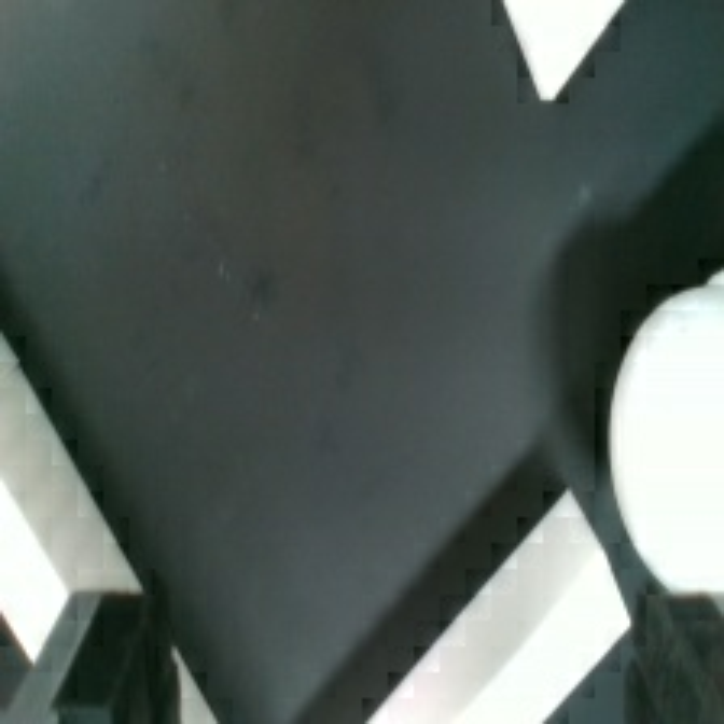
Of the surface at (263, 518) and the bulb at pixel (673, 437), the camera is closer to the bulb at pixel (673, 437).
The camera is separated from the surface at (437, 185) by 186mm.
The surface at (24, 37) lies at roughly 172mm from the camera.
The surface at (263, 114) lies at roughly 179mm from the camera.
